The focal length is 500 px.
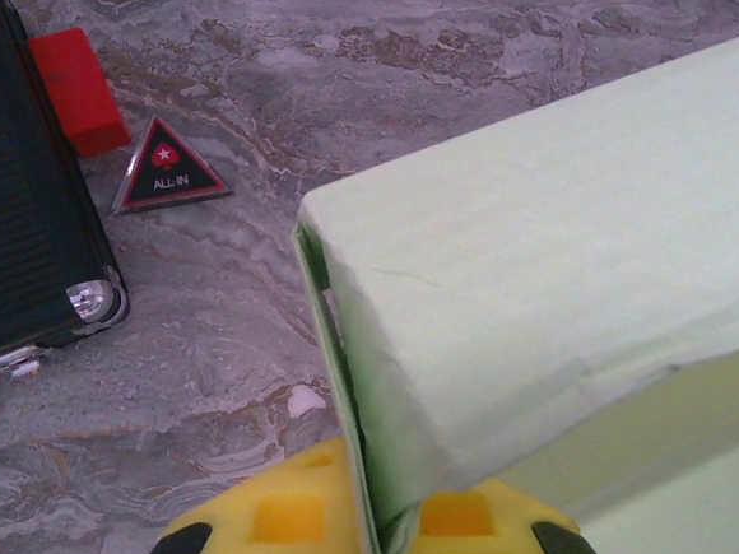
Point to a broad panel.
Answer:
(547,259)

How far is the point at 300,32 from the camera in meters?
0.334

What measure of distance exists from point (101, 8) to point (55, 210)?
165 millimetres

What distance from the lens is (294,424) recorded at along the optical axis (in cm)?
29.0

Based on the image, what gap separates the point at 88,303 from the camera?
0.222 m

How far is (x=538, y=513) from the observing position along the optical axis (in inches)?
2.53

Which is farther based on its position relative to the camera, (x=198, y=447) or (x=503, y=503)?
(x=198, y=447)

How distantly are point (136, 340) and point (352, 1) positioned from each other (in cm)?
26.5

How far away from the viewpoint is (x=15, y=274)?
215 millimetres

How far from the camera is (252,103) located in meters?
0.319

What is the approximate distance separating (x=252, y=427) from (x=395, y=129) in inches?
8.26

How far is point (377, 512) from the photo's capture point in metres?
0.066

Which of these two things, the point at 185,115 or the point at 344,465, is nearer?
the point at 344,465

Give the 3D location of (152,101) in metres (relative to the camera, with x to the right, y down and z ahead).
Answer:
(-0.134, -0.108, 0.306)

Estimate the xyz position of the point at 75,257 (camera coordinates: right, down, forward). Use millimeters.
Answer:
(-133, -9, 223)

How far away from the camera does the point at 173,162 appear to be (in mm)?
295

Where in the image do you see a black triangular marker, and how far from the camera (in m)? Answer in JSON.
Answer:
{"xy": [171, 168], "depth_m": 0.294}

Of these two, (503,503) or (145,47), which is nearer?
(503,503)

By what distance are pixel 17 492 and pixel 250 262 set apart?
0.566ft

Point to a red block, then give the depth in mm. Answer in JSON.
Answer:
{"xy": [77, 91], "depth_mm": 269}
